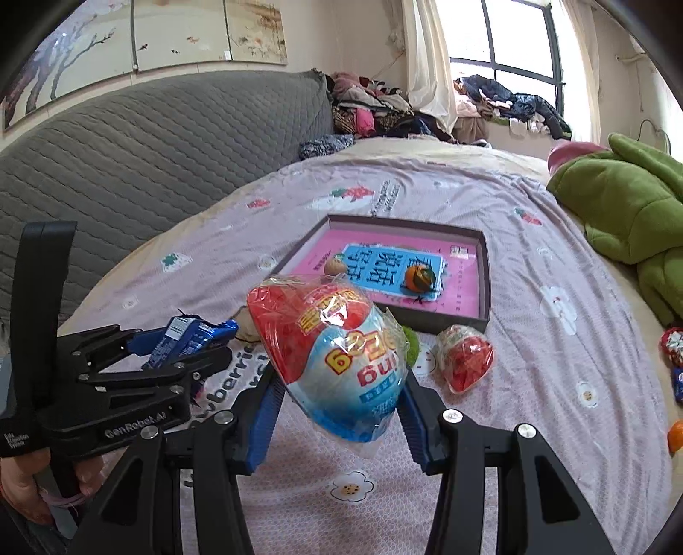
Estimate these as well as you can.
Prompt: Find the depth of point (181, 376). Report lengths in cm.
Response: 12.4

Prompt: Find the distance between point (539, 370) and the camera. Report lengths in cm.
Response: 21.3

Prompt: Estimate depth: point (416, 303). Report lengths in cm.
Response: 32.9

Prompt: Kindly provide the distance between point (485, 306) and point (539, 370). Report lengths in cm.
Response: 10.5

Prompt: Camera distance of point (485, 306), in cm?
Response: 28.5

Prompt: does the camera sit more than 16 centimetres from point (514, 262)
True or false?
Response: true

